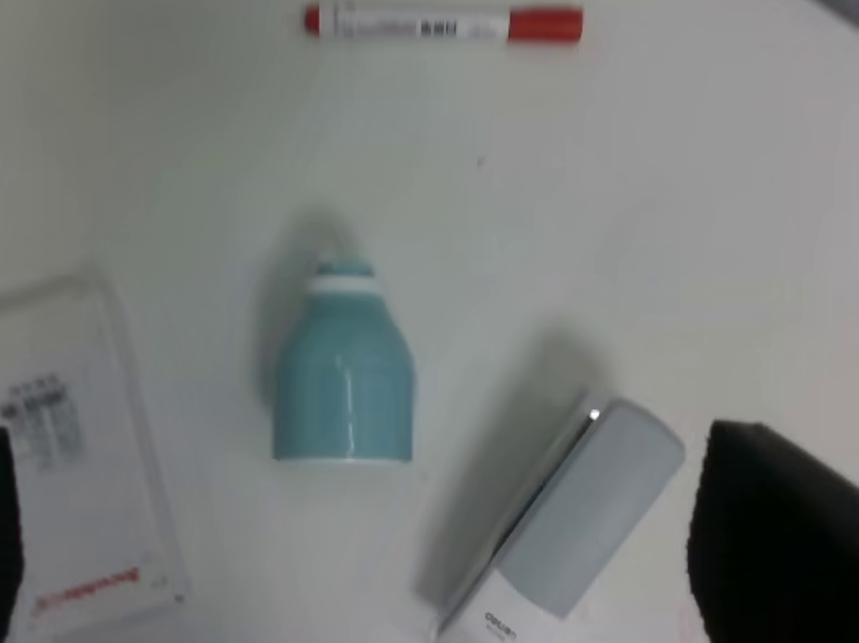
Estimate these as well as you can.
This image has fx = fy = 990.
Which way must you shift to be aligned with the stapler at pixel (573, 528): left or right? right
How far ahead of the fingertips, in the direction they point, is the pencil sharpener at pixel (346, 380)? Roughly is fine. 24 centimeters
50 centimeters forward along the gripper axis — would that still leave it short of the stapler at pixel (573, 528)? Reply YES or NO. NO
